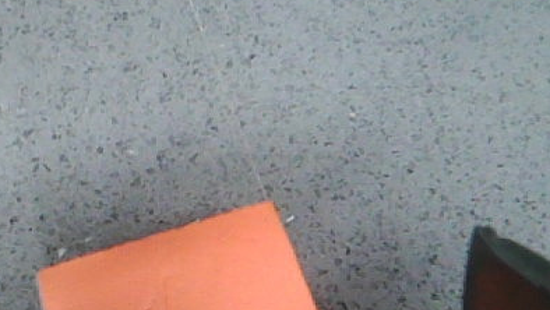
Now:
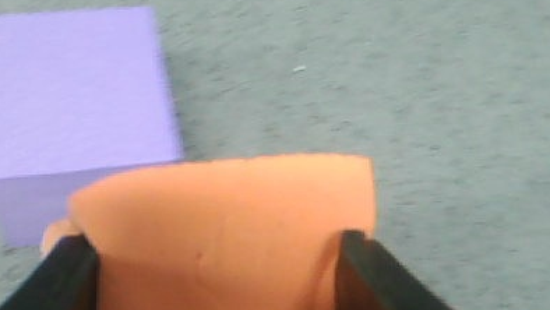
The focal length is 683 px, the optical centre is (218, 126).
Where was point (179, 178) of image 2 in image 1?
moved
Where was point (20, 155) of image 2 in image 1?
out of view
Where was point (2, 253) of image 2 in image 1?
out of view
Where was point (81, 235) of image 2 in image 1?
moved
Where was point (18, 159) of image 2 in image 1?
out of view
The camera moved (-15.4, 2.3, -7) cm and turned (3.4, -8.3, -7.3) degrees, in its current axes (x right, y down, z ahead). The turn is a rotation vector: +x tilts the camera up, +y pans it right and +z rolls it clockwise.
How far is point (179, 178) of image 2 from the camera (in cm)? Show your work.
Match in image 1: it moved, so can't triangulate
Depth ≈ 11.9 cm
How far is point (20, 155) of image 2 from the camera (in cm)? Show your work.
Match in image 1: out of view, so can't triangulate
Depth ≈ 20.5 cm
